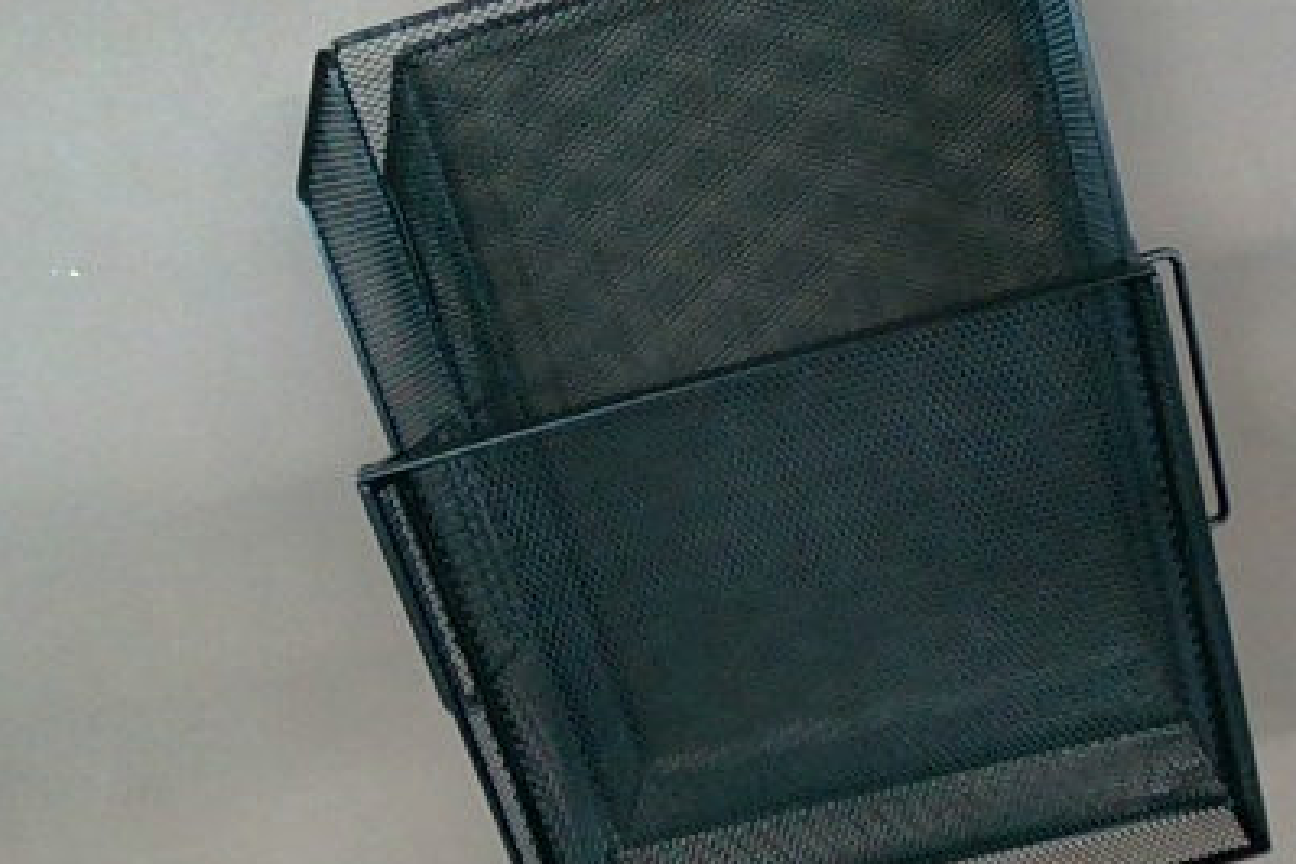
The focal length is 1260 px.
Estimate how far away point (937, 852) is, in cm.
45.1
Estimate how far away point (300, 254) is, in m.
0.516
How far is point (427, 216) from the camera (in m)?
0.483
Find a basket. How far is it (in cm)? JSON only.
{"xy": [787, 492], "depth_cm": 53.6}
